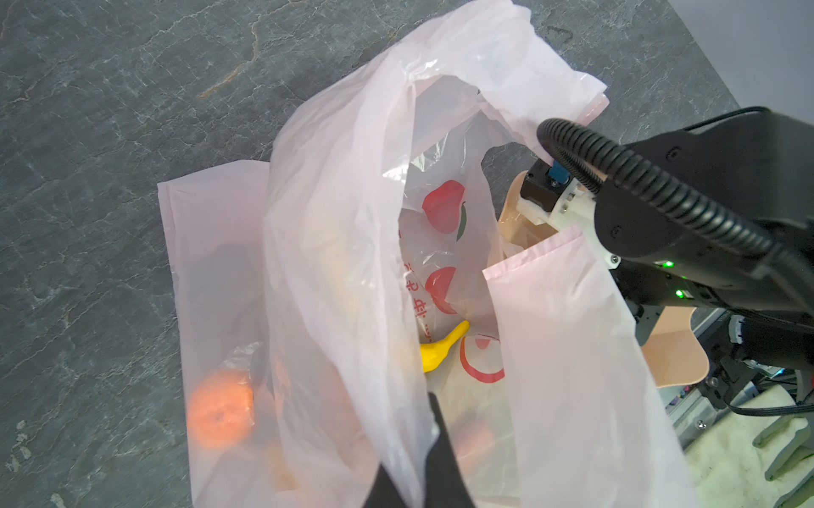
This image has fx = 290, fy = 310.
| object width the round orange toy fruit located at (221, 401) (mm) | 58 |
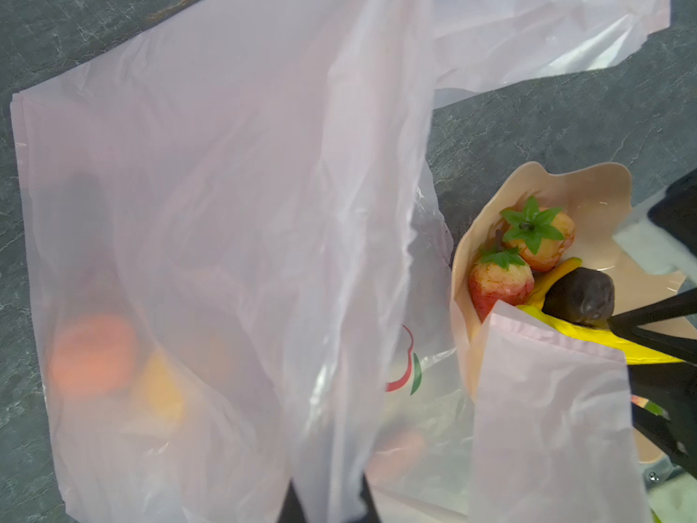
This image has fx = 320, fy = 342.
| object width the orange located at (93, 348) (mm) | 72 |
